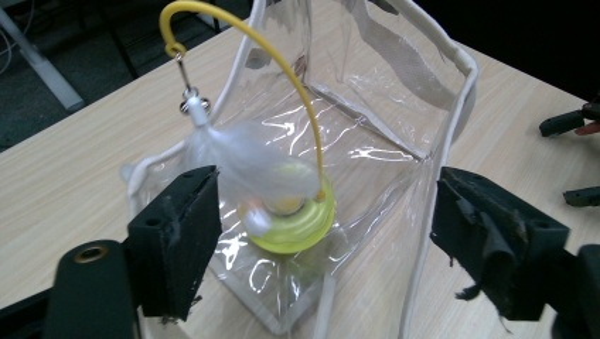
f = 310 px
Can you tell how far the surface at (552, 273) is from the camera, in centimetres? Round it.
Roughly 7 centimetres

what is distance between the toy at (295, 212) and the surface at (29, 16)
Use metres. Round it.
Roughly 1.94 metres

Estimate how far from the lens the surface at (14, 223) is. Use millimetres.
Roughly 305 millimetres

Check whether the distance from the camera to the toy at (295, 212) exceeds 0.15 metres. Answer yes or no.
Yes

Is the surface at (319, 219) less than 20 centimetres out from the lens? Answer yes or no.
No

